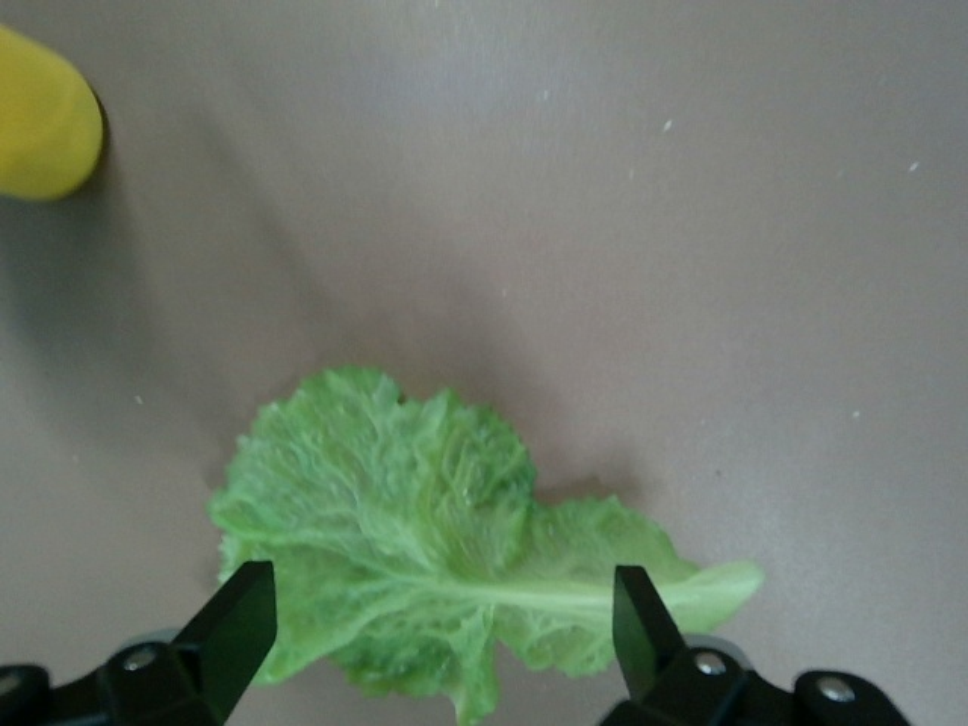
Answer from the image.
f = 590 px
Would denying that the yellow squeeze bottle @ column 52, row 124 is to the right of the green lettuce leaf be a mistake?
no

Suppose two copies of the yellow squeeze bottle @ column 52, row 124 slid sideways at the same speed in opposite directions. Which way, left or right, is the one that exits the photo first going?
left

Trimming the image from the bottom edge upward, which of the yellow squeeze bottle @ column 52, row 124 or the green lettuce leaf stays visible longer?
the yellow squeeze bottle

